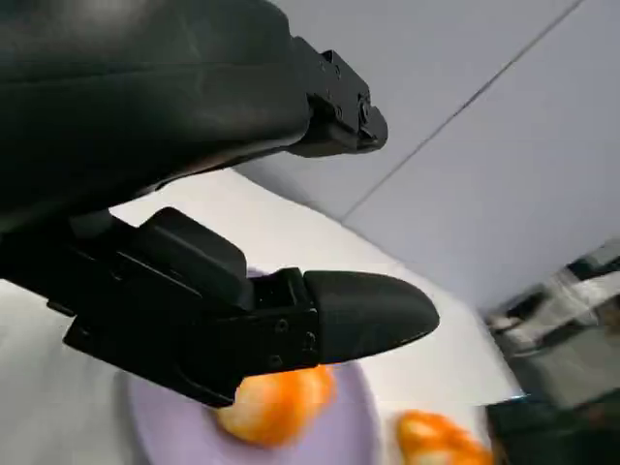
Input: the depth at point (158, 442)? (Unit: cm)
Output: It's about 19.7cm away.
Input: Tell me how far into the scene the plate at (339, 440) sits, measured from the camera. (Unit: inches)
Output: It's about 10.6in away.
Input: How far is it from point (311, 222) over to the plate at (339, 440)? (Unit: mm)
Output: Looks like 286mm.
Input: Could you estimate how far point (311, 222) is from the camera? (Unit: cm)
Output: Roughly 50.4cm from the viewpoint.
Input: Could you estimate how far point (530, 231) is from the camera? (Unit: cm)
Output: 53.3cm, roughly.
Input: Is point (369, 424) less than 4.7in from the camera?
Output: No.
